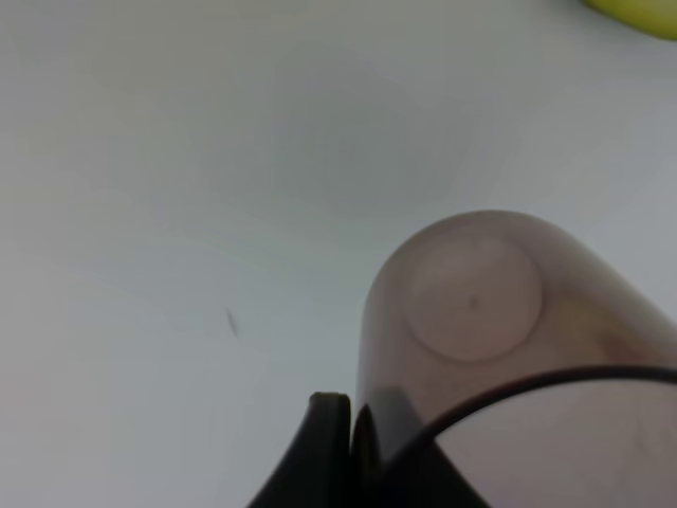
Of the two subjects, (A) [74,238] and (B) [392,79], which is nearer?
(B) [392,79]

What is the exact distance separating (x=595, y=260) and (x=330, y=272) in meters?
0.099

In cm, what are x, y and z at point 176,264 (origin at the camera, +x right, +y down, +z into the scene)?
(-6.2, 0.5, 24.6)

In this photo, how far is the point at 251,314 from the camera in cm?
25.3

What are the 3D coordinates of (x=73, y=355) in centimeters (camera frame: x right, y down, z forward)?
(-10.6, 4.2, 26.1)

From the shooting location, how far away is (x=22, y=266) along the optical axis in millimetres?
248

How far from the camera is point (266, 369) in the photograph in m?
0.262

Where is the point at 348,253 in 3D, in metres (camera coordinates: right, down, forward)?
(0.004, 0.001, 0.244)

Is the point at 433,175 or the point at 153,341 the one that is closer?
the point at 433,175

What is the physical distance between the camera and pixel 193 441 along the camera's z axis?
27.4cm

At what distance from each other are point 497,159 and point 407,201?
0.035 metres

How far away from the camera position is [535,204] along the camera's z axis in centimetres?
23.7

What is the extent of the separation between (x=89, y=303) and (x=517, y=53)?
183 mm

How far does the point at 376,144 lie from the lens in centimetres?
22.9

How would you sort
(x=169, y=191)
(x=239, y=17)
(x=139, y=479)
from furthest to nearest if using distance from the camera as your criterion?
(x=139, y=479) → (x=169, y=191) → (x=239, y=17)

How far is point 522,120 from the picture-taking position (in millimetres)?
226

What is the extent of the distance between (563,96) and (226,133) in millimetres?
117

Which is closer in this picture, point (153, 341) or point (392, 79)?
point (392, 79)

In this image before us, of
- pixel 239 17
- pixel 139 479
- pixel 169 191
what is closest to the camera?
pixel 239 17

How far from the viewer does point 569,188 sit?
235mm

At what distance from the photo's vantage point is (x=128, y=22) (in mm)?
216

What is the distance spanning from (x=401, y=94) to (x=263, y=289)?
8.9 centimetres

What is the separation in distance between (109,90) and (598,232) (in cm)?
18.2
